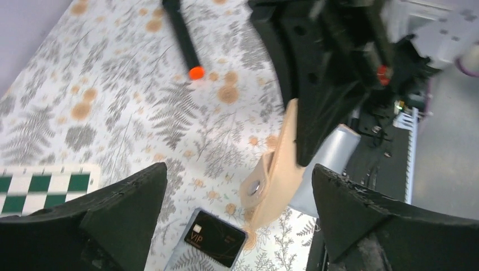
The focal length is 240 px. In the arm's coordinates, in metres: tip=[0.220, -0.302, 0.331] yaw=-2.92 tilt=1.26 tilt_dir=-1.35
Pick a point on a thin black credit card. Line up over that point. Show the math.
Thin black credit card: pixel (213, 236)
Spot straight below the gripper: (238, 213)
Offset right in the picture ≈ -0.038 m
Offset up in the picture ≈ -0.041 m
Picture right, in the arm's axes = (cos(yaw), sin(yaw)) = (cos(-2.92), sin(-2.92)) = (-0.976, -0.220)
Picture up, in the arm's axes = (-sin(yaw), cos(yaw)) = (0.220, -0.976)
Move = offset right × picture right + offset up × picture up = -0.038 × (-0.976, -0.220) + (-0.041) × (0.220, -0.976) = (0.028, 0.048) m
New position = tip + move = (0.220, -0.302) + (0.028, 0.048) = (0.248, -0.254) m
Distance to move = √(0.028² + 0.048²) = 0.056 m
Lined up before the move (within 0.02 m)? 0.056 ≥ 0.02, so no
